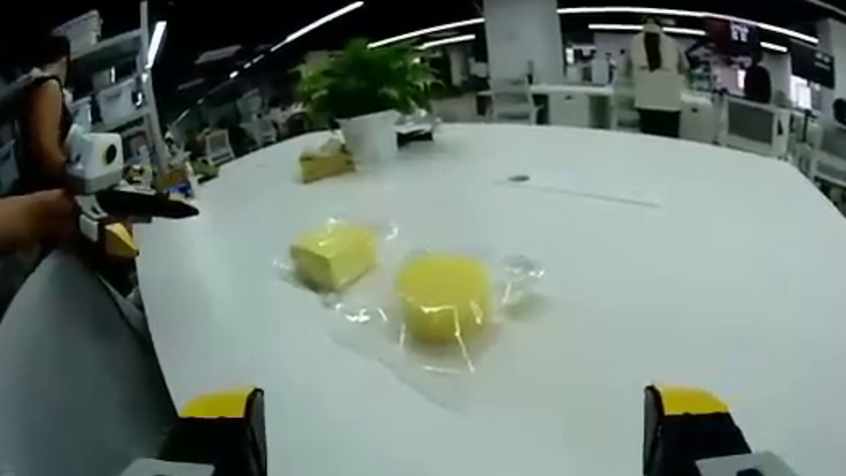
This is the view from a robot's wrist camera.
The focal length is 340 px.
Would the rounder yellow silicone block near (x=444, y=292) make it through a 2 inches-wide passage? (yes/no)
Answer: no
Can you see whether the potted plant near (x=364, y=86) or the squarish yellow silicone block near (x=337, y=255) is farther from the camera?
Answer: The potted plant, I'd say.
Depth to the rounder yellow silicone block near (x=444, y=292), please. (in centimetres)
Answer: Around 26.1 centimetres.
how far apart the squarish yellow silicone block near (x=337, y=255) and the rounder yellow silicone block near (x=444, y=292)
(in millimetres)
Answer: Close to 137 millimetres.
